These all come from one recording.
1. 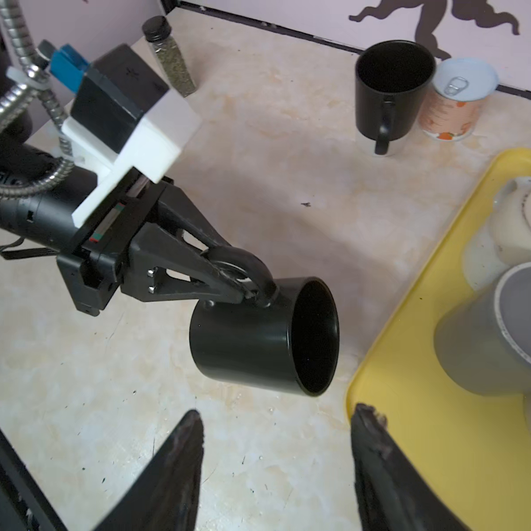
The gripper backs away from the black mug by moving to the left.
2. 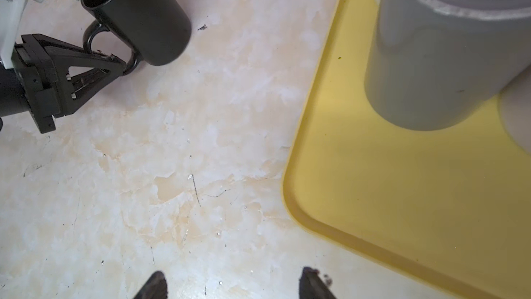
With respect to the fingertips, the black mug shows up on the left side of the frame.
